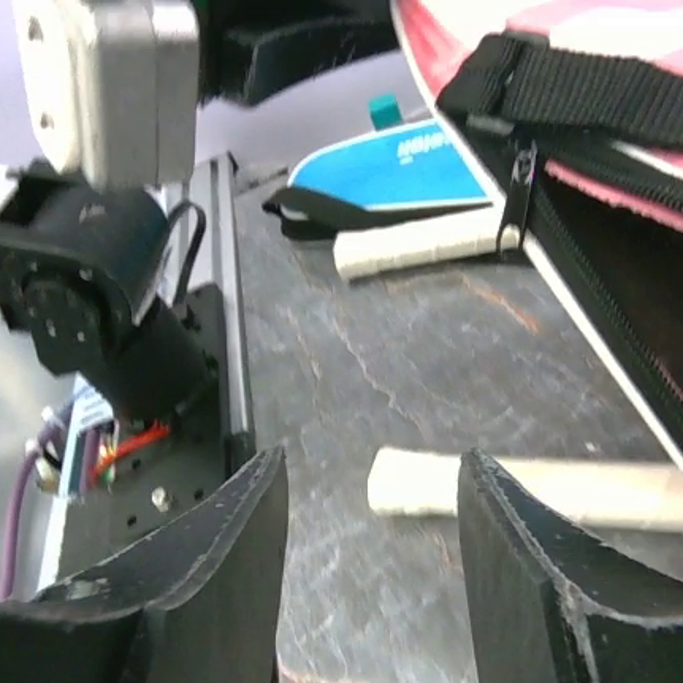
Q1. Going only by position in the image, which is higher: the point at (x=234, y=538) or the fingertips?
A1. The fingertips.

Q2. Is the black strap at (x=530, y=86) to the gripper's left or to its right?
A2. Right.

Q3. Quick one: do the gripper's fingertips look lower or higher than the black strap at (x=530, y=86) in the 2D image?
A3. Lower.

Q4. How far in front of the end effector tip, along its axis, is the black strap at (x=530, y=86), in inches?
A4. 2.9 inches.

